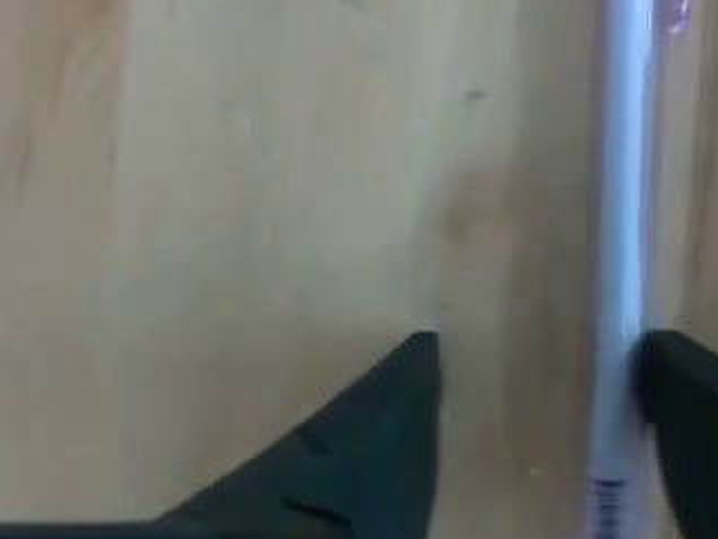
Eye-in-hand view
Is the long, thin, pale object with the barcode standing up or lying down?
It is lying down on the wooden surface.

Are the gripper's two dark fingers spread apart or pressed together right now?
The gripper is open, with a clear gap between its fingers.

Under 7 inches from the camera, the lilac pen located at column 627, row 186?
yes

Roughly how far is the lilac pen located at column 627, row 186 from the surface at column 168, row 21 in the actual scene?
2.3 inches

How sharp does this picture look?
Quite blurry and soft

